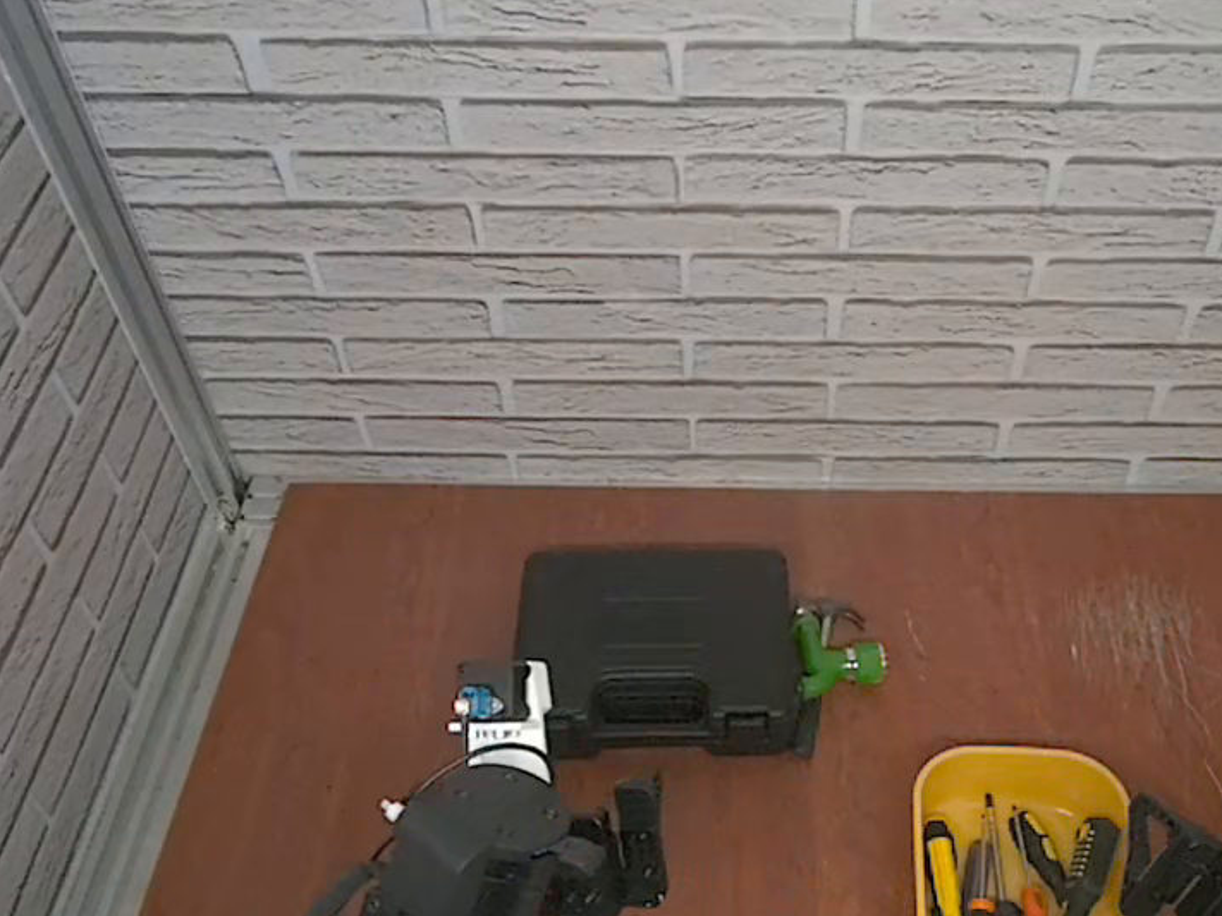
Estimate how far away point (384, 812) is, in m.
0.518
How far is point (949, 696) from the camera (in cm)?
108.5
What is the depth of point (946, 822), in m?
0.978
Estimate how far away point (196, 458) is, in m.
1.222
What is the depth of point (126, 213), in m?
1.023
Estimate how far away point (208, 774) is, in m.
1.033
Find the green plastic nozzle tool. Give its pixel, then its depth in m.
(824, 667), 1.066 m
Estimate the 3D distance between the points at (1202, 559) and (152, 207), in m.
0.983
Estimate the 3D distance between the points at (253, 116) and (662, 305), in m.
0.355
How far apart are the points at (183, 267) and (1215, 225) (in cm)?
88.4
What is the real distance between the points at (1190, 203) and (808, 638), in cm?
48.2
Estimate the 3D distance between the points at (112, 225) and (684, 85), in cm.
48.0
